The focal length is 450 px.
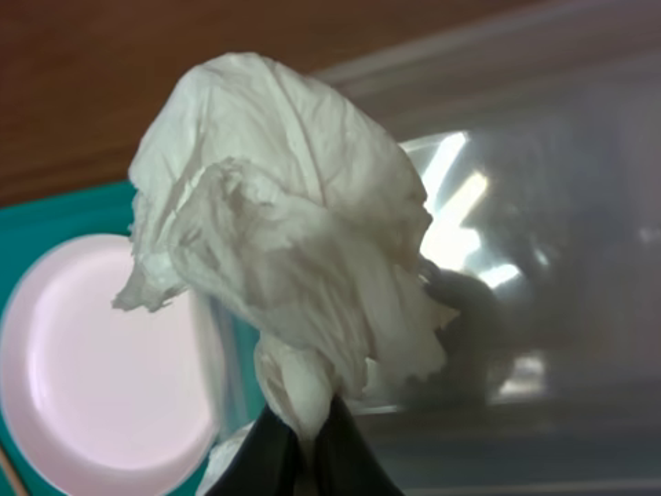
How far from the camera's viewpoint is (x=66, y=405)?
322 millimetres

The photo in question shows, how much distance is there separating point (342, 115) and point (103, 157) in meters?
0.283

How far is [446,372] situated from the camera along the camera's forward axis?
0.272 meters

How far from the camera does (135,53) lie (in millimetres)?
333

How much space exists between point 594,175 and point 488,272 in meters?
0.079

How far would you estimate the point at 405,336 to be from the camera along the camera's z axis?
0.375ft

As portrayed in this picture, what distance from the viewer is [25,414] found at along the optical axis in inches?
12.52

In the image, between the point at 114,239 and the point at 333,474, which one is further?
the point at 114,239

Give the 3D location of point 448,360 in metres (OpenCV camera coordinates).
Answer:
(0.070, 0.067, 0.272)

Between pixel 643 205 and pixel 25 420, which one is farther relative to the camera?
pixel 25 420

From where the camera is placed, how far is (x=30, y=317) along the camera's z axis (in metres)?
0.324

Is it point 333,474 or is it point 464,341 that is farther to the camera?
point 464,341

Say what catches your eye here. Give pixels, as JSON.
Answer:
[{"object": "crumpled white tissue", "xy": [281, 248]}]

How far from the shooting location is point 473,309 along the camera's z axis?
0.886 ft

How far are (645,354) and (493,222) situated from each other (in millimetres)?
106

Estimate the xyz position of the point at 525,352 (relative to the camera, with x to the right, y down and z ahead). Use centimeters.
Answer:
(11.2, 6.0, 26.3)

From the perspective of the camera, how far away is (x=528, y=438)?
0.855ft

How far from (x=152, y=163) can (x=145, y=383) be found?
0.239m
